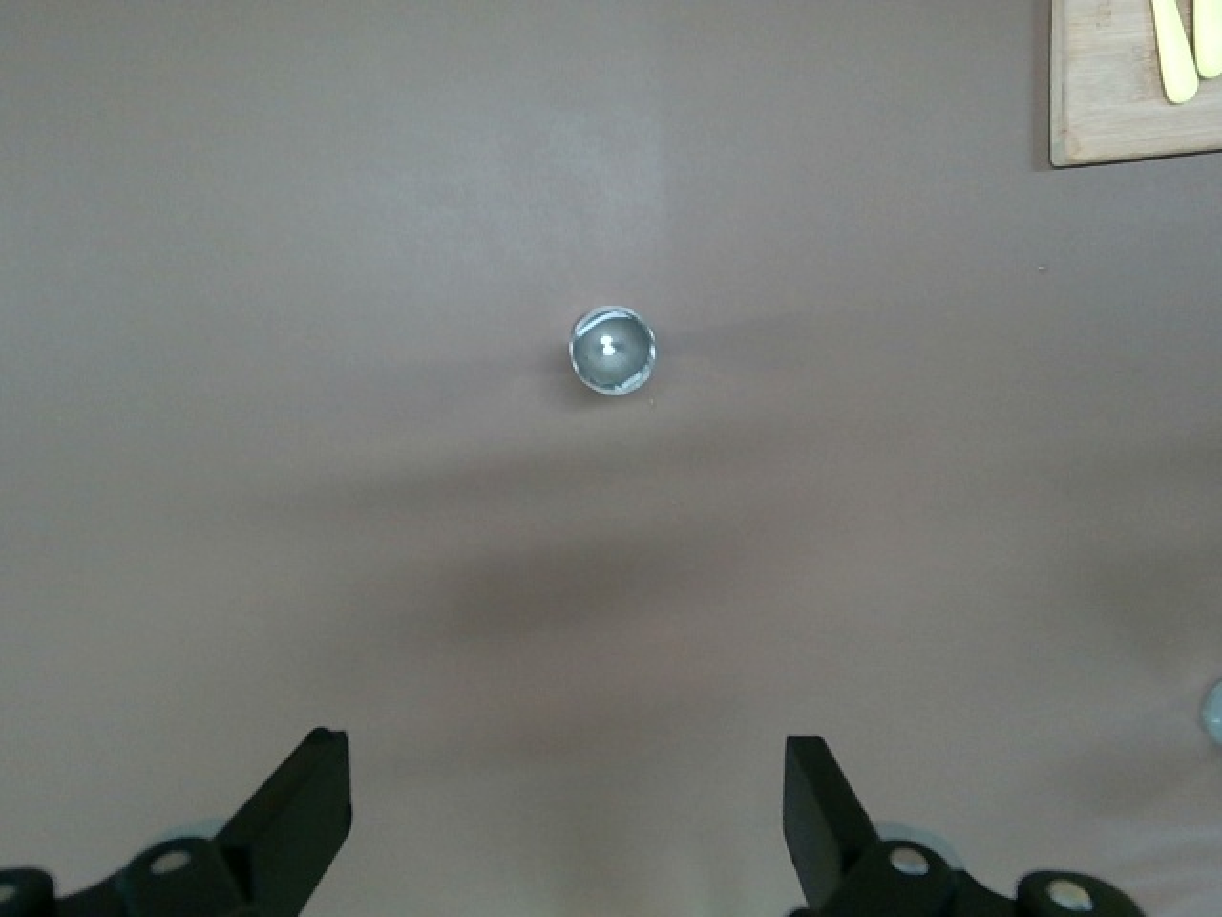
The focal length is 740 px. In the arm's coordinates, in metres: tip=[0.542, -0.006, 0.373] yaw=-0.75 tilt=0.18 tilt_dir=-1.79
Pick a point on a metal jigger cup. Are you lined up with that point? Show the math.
Metal jigger cup: pixel (613, 350)
Spot straight below the gripper: (553, 427)
Gap right in the picture ≈ 0.038 m
Gap up in the picture ≈ 0.059 m
Picture right, in the arm's axes = (cos(yaw), sin(yaw)) = (cos(-0.75), sin(-0.75)) = (0.732, -0.682)
Picture up, in the arm's axes = (-sin(yaw), cos(yaw)) = (0.682, 0.732)
Move = gap right × picture right + gap up × picture up = 0.038 × (0.732, -0.682) + 0.059 × (0.682, 0.732) = (0.068, 0.017) m
New position = tip + move = (0.542, -0.006) + (0.068, 0.017) = (0.610, 0.011) m
Distance to move = √(0.068² + 0.017²) = 0.070 m
Lined up (within 0.02 m)? 0.070 ≥ 0.02, so no
